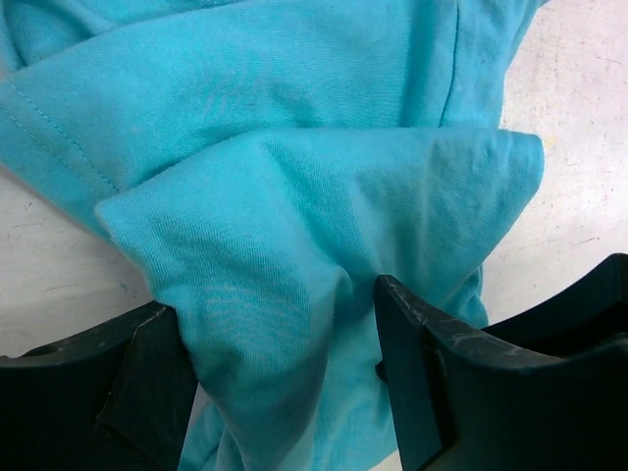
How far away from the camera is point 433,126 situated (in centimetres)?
16.8

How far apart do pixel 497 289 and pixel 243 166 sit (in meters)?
0.208

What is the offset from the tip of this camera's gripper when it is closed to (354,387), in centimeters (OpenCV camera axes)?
(2.7, 4.8, 1.9)

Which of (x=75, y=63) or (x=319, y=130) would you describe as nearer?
(x=75, y=63)

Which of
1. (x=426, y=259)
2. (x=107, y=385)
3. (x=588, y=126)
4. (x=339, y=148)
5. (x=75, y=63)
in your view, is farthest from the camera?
(x=588, y=126)

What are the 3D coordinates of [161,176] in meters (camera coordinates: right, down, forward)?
(-0.042, -0.018, 0.110)

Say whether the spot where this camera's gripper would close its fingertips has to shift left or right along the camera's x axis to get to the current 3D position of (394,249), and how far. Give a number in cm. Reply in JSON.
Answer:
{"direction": "right", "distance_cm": 4.2}

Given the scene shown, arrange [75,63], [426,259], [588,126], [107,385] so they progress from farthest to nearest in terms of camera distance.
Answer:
[588,126] > [426,259] > [75,63] > [107,385]

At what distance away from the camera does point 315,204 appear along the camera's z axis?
0.431 feet

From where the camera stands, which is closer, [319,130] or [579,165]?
[319,130]

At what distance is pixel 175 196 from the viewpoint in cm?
10.7

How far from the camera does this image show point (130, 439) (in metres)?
0.082

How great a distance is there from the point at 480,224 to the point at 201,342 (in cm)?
12.8

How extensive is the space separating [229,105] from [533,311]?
13.6 centimetres

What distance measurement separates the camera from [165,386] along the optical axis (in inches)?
4.01

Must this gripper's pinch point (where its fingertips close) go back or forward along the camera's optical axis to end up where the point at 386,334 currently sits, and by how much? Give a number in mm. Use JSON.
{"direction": "back", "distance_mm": 22}

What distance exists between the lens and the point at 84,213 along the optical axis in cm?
12.0

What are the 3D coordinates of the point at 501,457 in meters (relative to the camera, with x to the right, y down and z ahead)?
(0.030, 0.034, 0.058)

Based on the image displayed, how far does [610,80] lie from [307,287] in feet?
0.989

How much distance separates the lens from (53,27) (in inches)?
4.30

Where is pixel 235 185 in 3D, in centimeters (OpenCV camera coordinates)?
(-2.1, -1.6, 11.5)

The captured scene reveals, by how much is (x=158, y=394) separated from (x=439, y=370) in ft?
0.226

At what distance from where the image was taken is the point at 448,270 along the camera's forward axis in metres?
0.174

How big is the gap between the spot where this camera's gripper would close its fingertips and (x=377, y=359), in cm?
5.9

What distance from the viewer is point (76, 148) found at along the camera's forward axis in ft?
0.368

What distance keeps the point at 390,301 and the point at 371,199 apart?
0.040m
